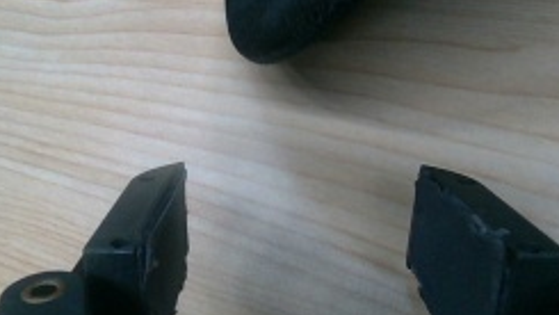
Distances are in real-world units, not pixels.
distance from the point at [455, 85] to the point at [87, 217] is roughly 11.3 cm
distance from the point at [404, 309] to the point at [236, 284] is roughly 4.1 cm
distance from the point at [55, 62] to the point at [37, 144] is roughly 3.8 cm
